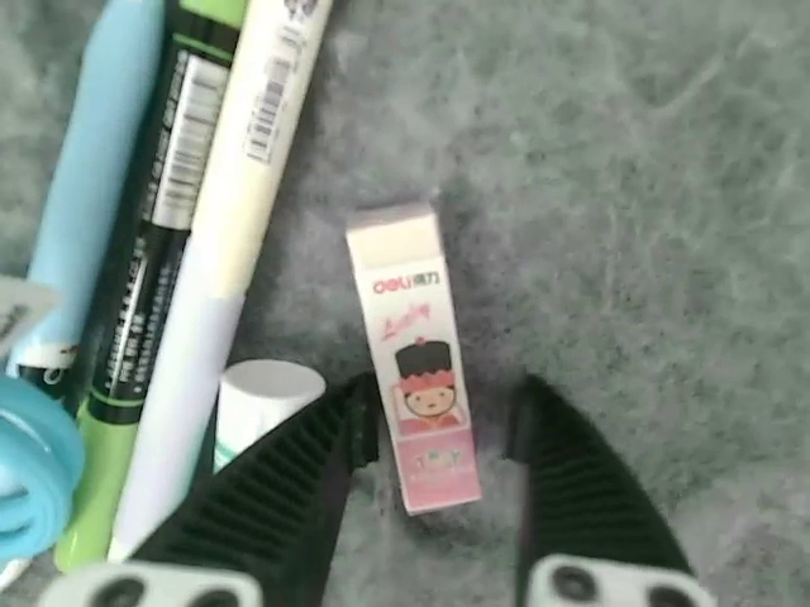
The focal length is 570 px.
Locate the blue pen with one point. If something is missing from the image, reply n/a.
(87, 190)
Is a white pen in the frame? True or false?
true
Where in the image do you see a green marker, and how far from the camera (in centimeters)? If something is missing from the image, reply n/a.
(157, 229), 10.0 centimetres
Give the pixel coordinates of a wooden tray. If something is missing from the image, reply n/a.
n/a
